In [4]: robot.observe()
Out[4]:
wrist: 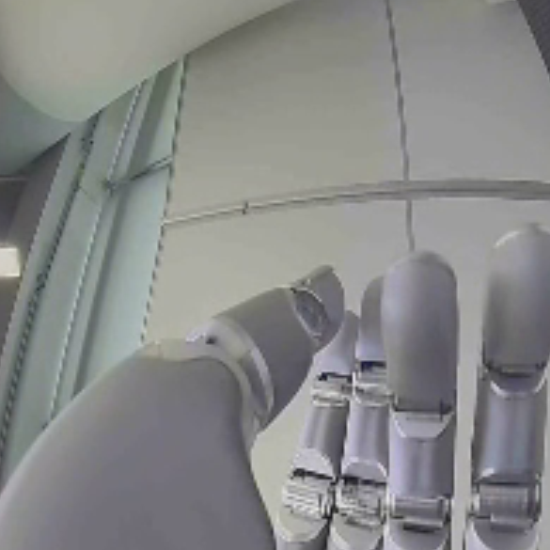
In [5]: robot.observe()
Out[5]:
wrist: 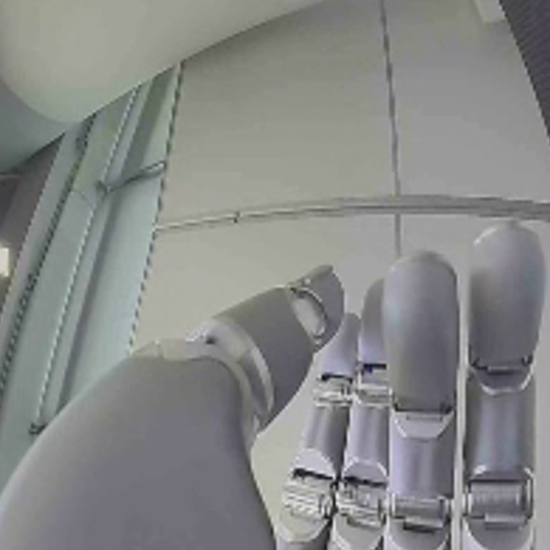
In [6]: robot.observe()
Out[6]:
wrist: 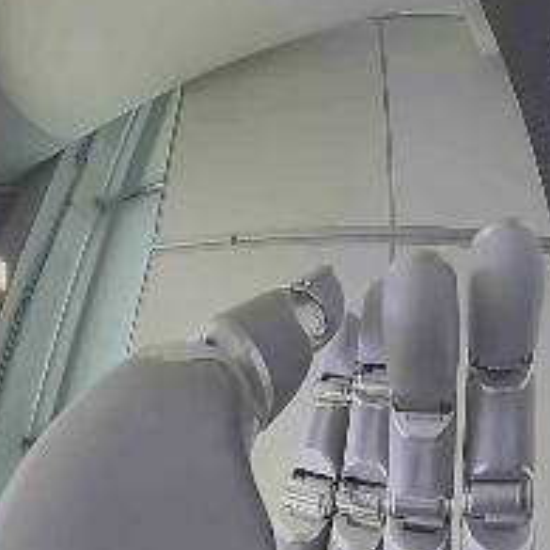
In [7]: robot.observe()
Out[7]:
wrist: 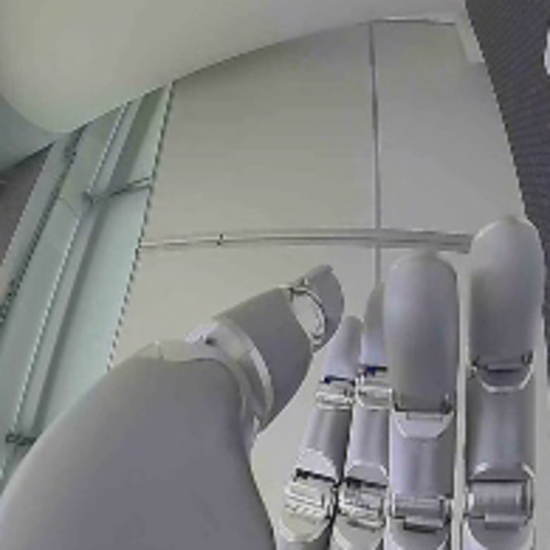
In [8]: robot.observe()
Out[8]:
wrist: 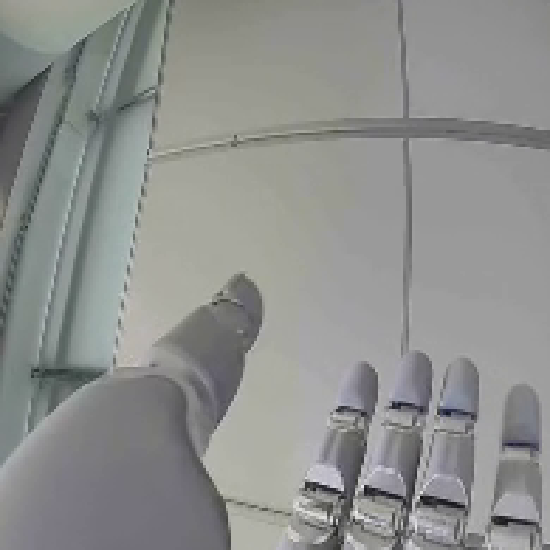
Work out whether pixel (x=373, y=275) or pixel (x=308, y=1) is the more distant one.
It's pixel (x=308, y=1).

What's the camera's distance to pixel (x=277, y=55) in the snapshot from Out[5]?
Roughly 5.1 feet from the viewpoint.

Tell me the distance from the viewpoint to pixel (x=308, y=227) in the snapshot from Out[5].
Approximately 4.0 feet.

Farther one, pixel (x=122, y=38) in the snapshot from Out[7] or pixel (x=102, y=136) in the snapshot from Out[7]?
Pixel (x=102, y=136) in the snapshot from Out[7] sits farther back.

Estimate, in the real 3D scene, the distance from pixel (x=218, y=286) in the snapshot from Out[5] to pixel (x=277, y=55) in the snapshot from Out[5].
Around 2.8 feet, point to point.

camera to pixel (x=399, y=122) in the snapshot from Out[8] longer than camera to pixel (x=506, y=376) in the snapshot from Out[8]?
yes

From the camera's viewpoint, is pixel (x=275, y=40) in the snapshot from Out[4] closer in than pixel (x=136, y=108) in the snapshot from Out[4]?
yes

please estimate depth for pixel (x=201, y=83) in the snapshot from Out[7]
It's 5.6 feet away.

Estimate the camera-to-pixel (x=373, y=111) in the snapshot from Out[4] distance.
Around 4.2 feet.

